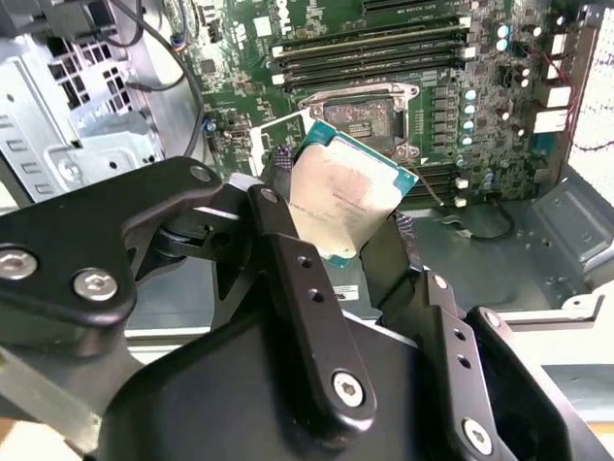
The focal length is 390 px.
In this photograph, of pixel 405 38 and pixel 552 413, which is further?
pixel 405 38

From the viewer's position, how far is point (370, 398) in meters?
0.06

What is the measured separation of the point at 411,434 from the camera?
0.226 feet

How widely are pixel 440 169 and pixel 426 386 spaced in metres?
0.31

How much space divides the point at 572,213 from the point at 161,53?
1.173ft

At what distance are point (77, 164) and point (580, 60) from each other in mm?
383

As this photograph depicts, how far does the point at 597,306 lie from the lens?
248 mm

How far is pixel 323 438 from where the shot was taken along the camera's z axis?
5.9cm

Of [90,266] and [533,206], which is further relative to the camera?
[533,206]

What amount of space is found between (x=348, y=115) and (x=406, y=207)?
0.11 metres

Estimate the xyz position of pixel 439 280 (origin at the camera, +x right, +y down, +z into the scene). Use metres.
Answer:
(0.042, 0.016, 0.122)

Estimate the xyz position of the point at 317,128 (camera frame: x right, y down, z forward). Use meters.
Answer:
(0.004, -0.036, 0.134)

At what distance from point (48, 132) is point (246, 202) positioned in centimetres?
25.1

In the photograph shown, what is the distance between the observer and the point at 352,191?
0.472 ft

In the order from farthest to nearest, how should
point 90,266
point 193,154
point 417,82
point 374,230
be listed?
1. point 193,154
2. point 417,82
3. point 374,230
4. point 90,266

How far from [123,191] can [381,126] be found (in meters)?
0.29

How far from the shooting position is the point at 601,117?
260mm

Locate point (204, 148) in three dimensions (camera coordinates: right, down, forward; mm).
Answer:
(-102, -81, 383)

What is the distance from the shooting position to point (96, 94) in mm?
306

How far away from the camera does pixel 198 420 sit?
2.12 inches

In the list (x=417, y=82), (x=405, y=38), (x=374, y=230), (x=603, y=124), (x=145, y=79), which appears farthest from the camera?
(x=145, y=79)

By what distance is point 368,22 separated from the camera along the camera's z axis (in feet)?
0.96

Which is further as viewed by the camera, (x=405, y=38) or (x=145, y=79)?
(x=145, y=79)
